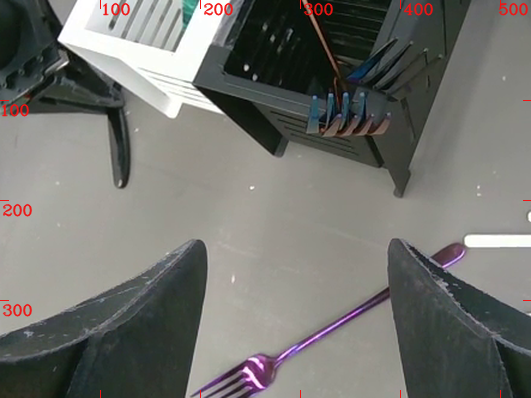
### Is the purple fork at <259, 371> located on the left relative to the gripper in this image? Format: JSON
{"estimate": true}

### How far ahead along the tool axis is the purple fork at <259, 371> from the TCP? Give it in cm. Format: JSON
{"estimate_cm": 3.2}

